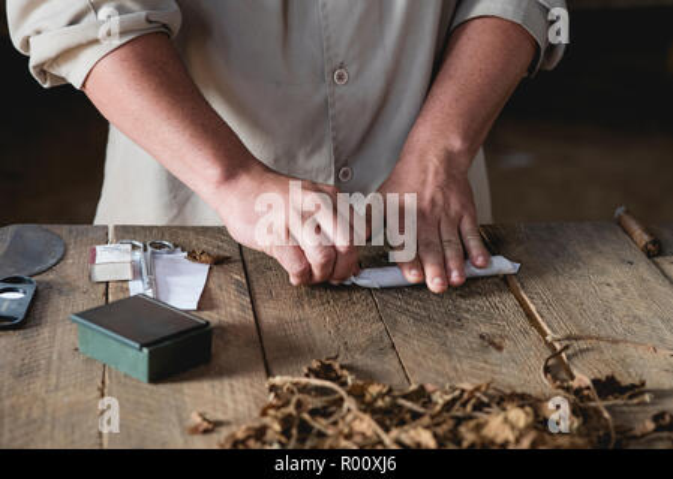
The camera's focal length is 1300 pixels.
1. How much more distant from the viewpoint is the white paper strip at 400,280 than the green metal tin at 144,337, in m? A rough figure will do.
0.2
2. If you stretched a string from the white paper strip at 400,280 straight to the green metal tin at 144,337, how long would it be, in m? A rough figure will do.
0.3
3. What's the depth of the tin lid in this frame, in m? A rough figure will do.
1.1
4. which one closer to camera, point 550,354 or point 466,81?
point 550,354
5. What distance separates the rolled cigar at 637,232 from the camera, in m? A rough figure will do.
1.5
